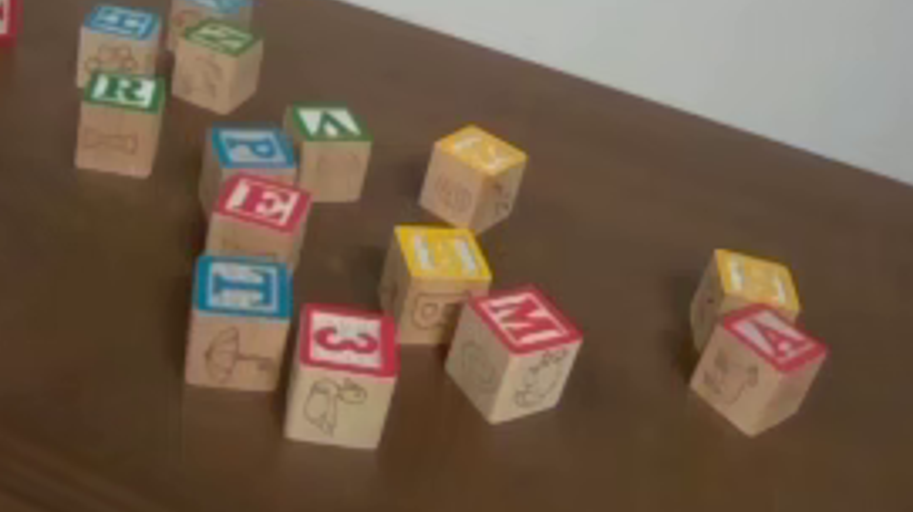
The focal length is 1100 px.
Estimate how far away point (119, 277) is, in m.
0.389
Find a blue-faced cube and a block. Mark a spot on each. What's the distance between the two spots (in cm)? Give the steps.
Blue-faced cube: pixel (119, 32), depth ≈ 48.8 cm
Block: pixel (345, 362), depth ≈ 33.0 cm
Offset across the image ≈ 15.6 cm
Depth offset = 48.8 - 33.0 = 15.8 cm
Straight-line distance = √(offset across the image² + depth offset²) = √(15.6² + 15.8²) = 22.2 cm
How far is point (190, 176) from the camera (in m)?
0.455
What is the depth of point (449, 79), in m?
0.593
